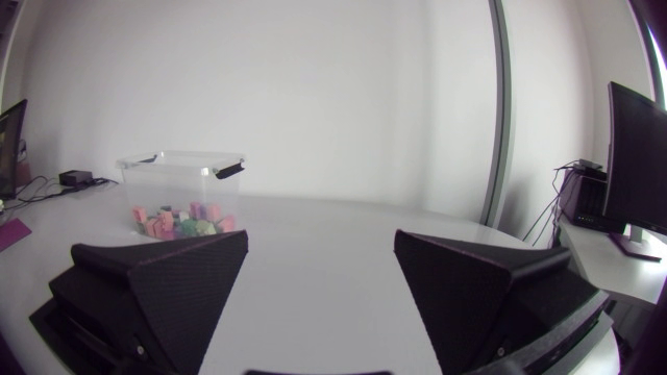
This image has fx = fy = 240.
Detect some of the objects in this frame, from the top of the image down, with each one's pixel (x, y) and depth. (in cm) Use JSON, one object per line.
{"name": "clear plastic container", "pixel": [171, 195], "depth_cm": 38.2}
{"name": "colorful toy block", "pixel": [139, 213], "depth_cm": 41.2}
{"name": "colorful toy block", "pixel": [213, 214], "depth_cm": 41.6}
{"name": "colorful toy block", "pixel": [166, 218], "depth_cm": 40.4}
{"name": "colorful toy block", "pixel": [227, 224], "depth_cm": 48.7}
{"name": "colorful toy block", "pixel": [158, 225], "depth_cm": 41.4}
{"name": "colorful toy block", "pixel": [189, 226], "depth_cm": 40.2}
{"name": "colorful toy block", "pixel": [203, 227], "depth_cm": 39.8}

